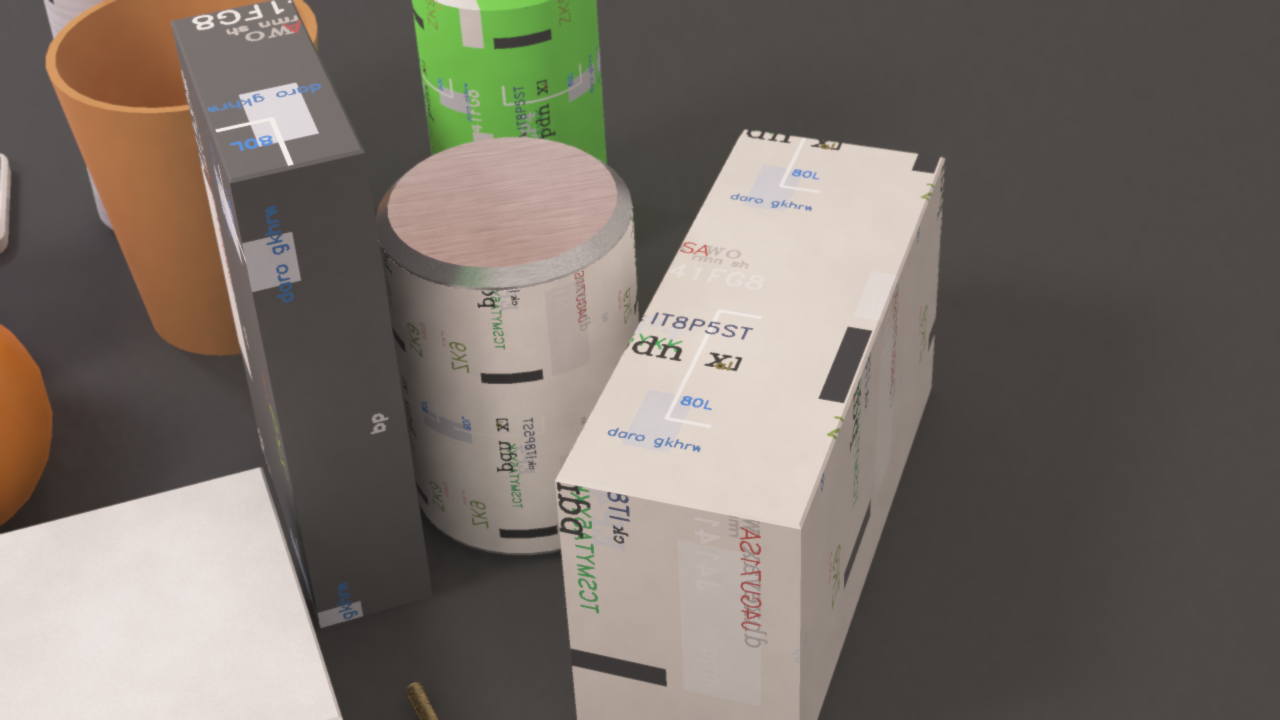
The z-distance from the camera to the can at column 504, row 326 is 56.0cm.
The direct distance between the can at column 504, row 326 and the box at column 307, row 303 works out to 5.9cm.
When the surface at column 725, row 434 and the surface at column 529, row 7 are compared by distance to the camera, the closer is the surface at column 725, row 434.
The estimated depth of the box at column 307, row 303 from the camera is 52.9cm.
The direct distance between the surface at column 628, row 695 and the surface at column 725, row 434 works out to 8.4cm.
